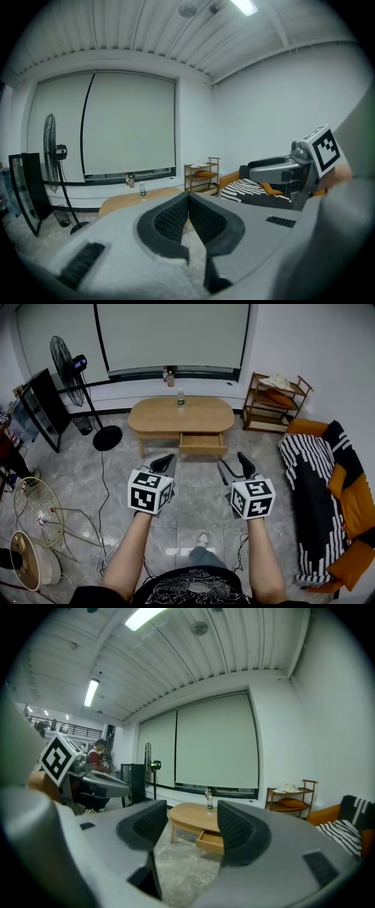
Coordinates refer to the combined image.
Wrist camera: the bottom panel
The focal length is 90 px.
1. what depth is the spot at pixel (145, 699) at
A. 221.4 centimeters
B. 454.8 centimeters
A. 221.4 centimeters
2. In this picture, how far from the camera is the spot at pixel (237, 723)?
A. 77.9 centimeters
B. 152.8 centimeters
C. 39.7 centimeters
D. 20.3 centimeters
B. 152.8 centimeters
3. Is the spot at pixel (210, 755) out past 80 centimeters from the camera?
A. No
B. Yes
B. Yes
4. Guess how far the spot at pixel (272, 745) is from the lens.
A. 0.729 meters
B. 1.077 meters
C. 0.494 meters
B. 1.077 meters
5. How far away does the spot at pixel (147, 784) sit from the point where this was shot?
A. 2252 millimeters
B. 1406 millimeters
B. 1406 millimeters
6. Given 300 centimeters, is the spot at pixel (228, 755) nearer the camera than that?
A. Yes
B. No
A. Yes
